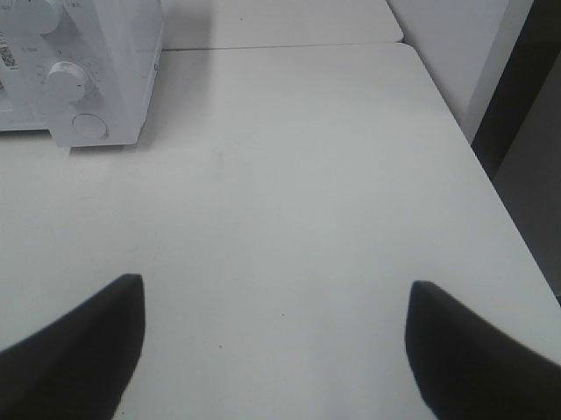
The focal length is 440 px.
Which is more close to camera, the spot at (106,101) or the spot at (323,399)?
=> the spot at (323,399)
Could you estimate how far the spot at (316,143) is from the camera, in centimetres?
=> 55.3 cm
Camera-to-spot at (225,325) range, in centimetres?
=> 38.4 cm
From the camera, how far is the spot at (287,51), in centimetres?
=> 70.8 cm
